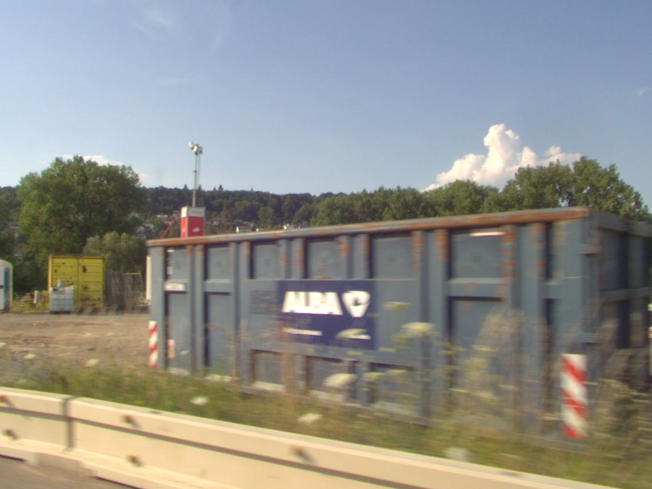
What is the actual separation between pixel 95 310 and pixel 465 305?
24295 mm

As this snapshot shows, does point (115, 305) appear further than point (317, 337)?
Yes

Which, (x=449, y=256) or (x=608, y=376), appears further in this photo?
(x=449, y=256)

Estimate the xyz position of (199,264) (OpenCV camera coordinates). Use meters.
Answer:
(-1.88, 0.29, 8.45)

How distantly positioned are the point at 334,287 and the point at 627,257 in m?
3.04

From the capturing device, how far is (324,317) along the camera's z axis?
6.95 metres

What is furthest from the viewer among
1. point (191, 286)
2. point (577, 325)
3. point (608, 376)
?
point (191, 286)

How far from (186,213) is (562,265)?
26.7 metres

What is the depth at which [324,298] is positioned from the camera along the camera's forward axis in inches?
273

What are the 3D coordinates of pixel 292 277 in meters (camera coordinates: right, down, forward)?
(-0.43, 0.39, 7.28)

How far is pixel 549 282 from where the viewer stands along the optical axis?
17.8ft

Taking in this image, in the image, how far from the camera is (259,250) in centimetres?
771

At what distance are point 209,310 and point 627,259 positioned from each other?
208 inches

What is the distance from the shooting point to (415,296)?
6.17 meters

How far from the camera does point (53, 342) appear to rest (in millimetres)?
14256

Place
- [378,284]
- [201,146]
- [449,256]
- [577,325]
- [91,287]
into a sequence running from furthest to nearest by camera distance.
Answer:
[201,146] → [91,287] → [378,284] → [449,256] → [577,325]

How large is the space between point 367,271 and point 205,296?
285cm

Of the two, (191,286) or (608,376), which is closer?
(608,376)

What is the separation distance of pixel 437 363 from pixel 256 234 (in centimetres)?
295

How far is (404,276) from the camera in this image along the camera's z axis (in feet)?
20.9

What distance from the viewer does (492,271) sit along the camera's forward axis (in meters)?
5.77

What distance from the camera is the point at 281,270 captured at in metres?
7.47

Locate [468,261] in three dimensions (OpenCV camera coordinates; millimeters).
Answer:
(1409, 165, 5899)
